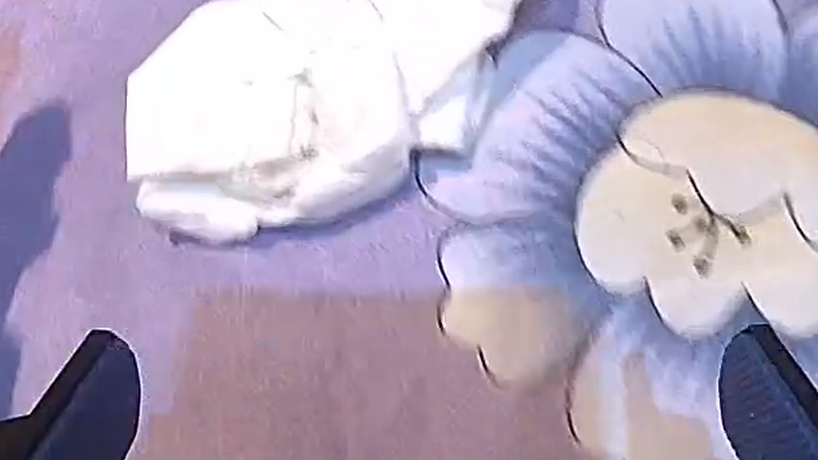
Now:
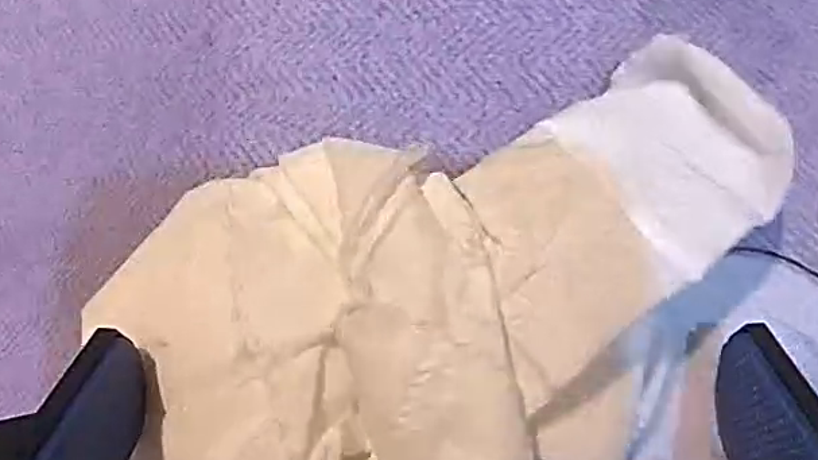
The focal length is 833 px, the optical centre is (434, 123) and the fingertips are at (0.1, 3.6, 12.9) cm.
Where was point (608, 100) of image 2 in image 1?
out of view
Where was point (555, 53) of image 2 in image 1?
out of view
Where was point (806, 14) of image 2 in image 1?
out of view
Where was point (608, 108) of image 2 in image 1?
out of view
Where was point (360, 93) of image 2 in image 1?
out of view
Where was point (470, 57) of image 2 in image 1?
out of view
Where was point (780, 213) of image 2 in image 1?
[570, 6]
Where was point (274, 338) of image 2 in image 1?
[261, 74]
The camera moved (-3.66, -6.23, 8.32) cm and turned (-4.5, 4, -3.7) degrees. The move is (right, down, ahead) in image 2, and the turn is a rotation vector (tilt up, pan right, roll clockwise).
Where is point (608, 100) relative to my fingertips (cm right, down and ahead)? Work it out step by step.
Match in image 1: out of view, so can't triangulate
Estimated depth: about 13.8 cm
Right of the camera = (x - centre x) * depth / focal length = (608 - 434) * 13.8 / 833 = 2.9 cm
Down from the camera = (y - centre y) * depth / focal length = (100 - 123) * 13.8 / 833 = -0.4 cm
Offset = (right, down, depth) - fingertips = (2.9, -0.4, 13.8) - (0.1, 3.6, 12.9) = (2.8, -4.0, 0.9) cm
Between the fingers? no
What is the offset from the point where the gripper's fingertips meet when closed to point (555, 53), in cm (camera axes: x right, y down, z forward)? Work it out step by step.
Match in image 1: out of view, so can't triangulate
Estimated depth: about 15.5 cm
Right of the camera = (x - centre x) * depth / focal length = (555 - 434) * 15.5 / 833 = 2.3 cm
Down from the camera = (y - centre y) * depth / focal length = (53 - 123) * 15.5 / 833 = -1.3 cm
Offset = (right, down, depth) - fingertips = (2.3, -1.3, 15.5) - (0.1, 3.6, 12.9) = (2.2, -4.9, 2.6) cm
Between the fingers? no
